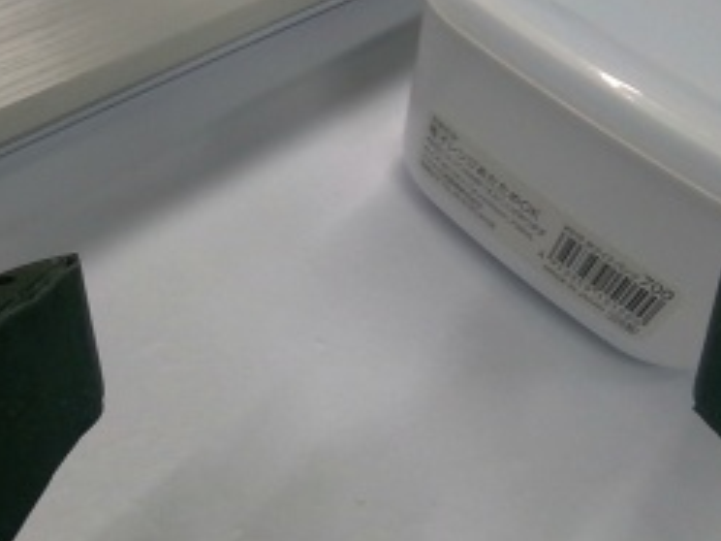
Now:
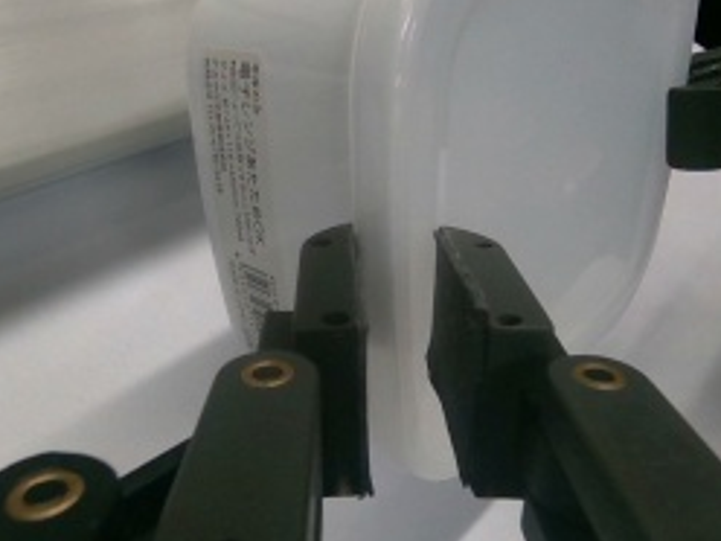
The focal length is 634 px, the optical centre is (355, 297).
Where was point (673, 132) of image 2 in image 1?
out of view
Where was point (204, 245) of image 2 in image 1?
[389, 99]
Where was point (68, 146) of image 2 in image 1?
[240, 9]
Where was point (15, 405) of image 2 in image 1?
[239, 259]
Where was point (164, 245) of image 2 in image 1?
[348, 102]
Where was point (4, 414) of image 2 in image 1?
[230, 267]
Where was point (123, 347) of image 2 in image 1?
[331, 199]
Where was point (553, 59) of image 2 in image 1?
out of view
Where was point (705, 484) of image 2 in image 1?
on the gripper
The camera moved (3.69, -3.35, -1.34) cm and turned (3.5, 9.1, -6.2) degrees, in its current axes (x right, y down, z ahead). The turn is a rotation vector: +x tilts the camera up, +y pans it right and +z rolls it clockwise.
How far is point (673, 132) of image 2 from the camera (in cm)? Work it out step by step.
Match in image 1: out of view, so can't triangulate
Depth by eye ≈ 17.1 cm
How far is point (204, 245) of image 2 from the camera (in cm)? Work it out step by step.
Match in image 1: (389, 99)
Lens distortion: small
Without the rotation = (389, 99) rotated by (-3.5, -9.1, 6.2) degrees = (307, 140)
Parallax in y = 140 - 245 = -105 px
Pixels from centre = 140 - 297 = -157 px
Depth = (focal length · move down - pixels from centre · move ahead) / parallax = (634 · (-3.35) - (-157) · (-1.34)) / (-105) = (-2123.9 - 210.38) / (-105) = -2334.28 / (-105) = 22.2 cm
